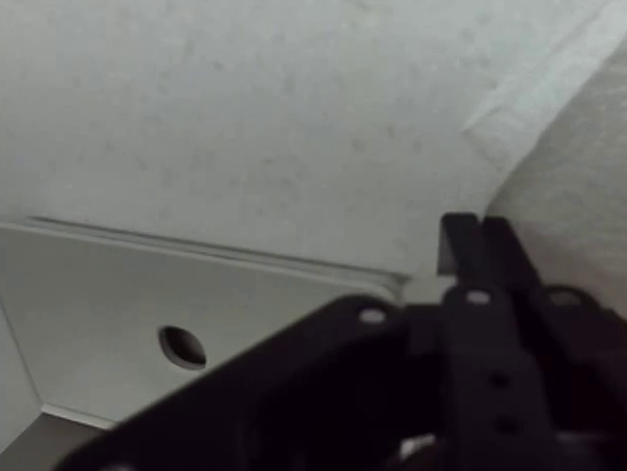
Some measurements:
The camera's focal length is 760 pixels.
**In terms of depth, which comes first from the camera: the point at (609, 150) or the point at (331, 217)?**
From the camera's viewpoint, the closer of the point at (609, 150) and the point at (331, 217) is the point at (609, 150).

**Is the distance from the camera to the point at (484, 371) smaller than the distance from the camera to the point at (278, 245)?**
yep

**Is the point at (401, 454) located more distant from the camera compared to the point at (262, 151)?**
nope

**Find the distance between the point at (148, 63) and the camera. In centimeters, please.**
From the lens, the point at (148, 63) is about 25.7 cm away.

